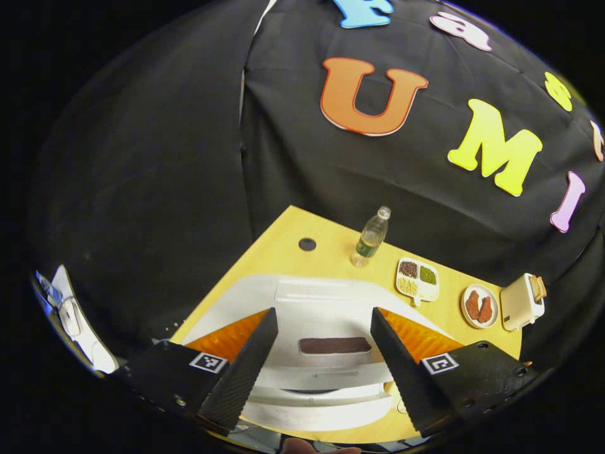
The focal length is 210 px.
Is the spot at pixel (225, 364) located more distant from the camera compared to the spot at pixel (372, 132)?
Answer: No.
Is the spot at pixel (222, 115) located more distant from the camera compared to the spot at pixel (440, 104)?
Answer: Yes.
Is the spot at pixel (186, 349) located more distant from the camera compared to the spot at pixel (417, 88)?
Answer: No.
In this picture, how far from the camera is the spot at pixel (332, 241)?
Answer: About 61.6 centimeters.
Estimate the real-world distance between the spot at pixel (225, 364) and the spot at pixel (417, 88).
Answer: About 69.1 centimeters apart.
